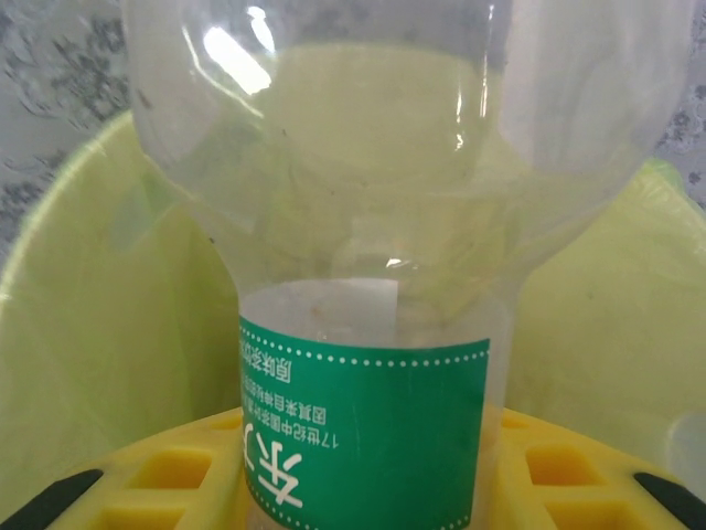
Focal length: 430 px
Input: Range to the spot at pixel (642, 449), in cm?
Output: Roughly 19.3 cm
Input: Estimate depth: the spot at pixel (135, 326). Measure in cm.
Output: Roughly 18.3 cm
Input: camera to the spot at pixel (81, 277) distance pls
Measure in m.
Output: Roughly 0.149 m
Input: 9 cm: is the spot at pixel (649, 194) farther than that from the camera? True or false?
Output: True
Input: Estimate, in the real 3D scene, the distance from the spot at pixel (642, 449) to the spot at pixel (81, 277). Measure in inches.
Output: Roughly 9.5 in
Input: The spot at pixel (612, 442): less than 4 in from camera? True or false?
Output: False
